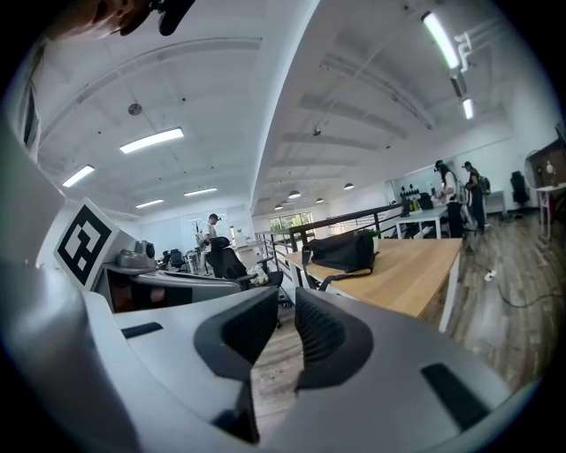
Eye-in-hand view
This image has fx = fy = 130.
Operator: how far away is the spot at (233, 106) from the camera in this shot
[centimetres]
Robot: The depth is 221.6 centimetres.
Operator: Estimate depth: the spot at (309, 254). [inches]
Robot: It's 35.4 inches away.
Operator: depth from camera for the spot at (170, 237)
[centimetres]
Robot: Around 471.3 centimetres.
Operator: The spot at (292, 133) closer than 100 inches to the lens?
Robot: No.
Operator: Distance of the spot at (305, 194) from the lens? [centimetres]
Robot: 699.9 centimetres or so.
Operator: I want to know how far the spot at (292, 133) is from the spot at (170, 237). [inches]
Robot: They're about 245.6 inches apart.
